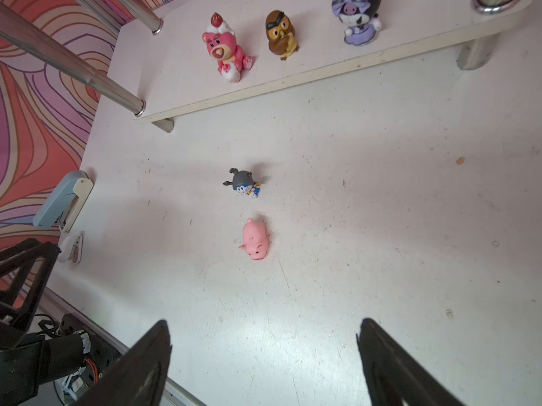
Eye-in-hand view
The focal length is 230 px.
Aligning with the brown figurine @ (279, 28). Lateral correction? Vertical correction? Answer in cm. Leave out the unit. Use signs: + is right and down.
Answer: [1.6, -13.5]
Exercise: find the lateral displacement from the fingertips to the pink pig @ (254, 235). Answer in cm. Leave out the unit. Count right as positive.
Answer: -1.3
Report the distance the brown figurine @ (279, 28) lies ahead of the fingertips along the gripper's heading. Answer in cm. Leave out the unit.
Answer: 23.4
